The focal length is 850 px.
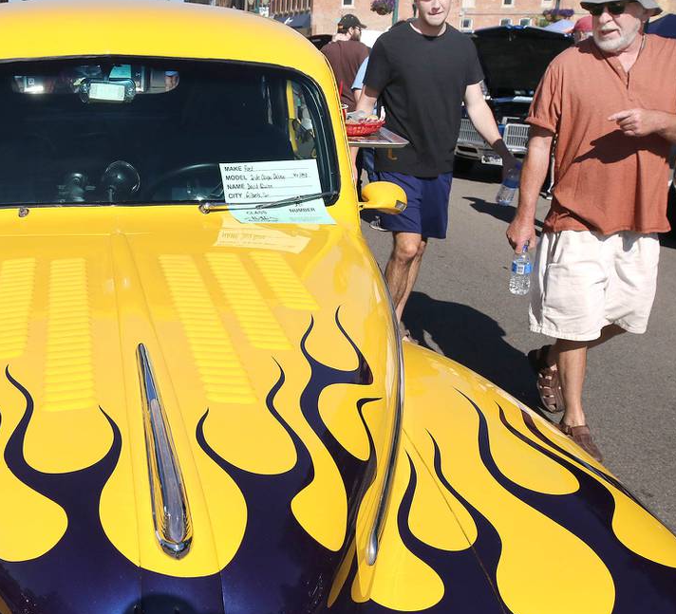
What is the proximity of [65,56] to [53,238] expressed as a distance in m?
0.71

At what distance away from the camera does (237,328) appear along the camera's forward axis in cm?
206

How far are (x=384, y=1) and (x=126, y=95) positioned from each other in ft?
169

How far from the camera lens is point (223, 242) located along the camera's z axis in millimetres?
2598

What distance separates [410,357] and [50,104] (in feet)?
4.76

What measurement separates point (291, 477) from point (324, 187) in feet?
5.25

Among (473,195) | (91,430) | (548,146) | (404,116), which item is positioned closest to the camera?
(91,430)

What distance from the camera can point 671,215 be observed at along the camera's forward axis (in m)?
9.74

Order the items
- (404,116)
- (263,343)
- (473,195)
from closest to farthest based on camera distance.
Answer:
(263,343)
(404,116)
(473,195)

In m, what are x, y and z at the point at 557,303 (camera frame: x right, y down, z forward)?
(1.00, -0.02, 3.90)

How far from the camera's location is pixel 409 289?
17.3ft

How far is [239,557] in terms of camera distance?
1438mm

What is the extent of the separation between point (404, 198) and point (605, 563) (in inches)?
66.9

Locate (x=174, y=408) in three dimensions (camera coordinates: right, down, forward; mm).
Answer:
(-326, 202, 1697)

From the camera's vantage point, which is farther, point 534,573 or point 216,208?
point 216,208

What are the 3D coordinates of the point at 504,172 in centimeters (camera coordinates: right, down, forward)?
(93, -76, 478)

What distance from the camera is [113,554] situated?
1408mm

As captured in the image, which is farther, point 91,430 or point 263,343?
point 263,343

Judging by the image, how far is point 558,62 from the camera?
147 inches

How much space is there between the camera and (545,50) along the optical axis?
15879 millimetres

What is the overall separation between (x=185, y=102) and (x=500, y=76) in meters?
14.6

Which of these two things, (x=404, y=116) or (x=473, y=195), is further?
(x=473, y=195)

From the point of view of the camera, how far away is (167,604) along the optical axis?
4.42ft
